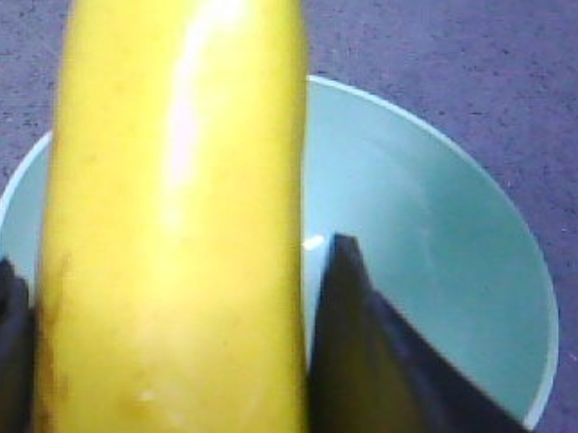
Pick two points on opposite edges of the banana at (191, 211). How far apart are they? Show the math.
True span: about 3.3 cm
Endpoints: (44, 214), (298, 209)
Span in pixels = sqrt((298 - 44)^2 + (214 - 209)^2) = 254 px
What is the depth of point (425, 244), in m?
0.364
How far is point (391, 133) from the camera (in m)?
0.367
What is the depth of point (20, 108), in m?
0.488
